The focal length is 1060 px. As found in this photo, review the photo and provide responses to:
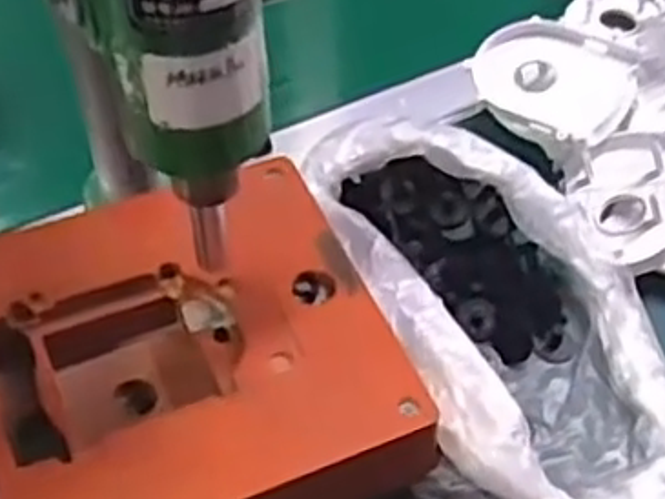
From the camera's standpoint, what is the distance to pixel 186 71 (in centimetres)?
30.0

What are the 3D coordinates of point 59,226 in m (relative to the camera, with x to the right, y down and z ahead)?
(-0.107, -0.008, 0.440)

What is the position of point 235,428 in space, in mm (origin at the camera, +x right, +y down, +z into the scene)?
(-34, 65, 387)

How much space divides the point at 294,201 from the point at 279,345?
0.073m

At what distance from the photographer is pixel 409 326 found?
0.430m

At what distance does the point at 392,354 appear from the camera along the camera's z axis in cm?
40.5

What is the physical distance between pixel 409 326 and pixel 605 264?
118mm

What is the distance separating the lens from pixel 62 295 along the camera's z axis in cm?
42.8

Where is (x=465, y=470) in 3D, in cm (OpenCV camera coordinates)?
(5.1, 8.5, 40.0)

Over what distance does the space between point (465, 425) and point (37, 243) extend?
0.182 m

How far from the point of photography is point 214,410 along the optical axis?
0.391m

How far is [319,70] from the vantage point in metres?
1.295

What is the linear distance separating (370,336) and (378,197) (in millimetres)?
113

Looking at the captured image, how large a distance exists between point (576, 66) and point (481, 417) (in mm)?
235

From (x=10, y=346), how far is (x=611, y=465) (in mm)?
248

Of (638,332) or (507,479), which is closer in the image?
(507,479)

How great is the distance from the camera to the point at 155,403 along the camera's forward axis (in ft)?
1.422

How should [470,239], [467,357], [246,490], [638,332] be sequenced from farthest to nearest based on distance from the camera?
[470,239] > [638,332] > [467,357] > [246,490]

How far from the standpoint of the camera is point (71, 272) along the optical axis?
43.1 cm

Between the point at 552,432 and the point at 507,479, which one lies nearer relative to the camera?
the point at 507,479

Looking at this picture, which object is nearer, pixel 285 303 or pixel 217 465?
pixel 217 465

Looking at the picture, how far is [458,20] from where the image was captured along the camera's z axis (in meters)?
1.356

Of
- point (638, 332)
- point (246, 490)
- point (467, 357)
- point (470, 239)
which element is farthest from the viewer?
point (470, 239)
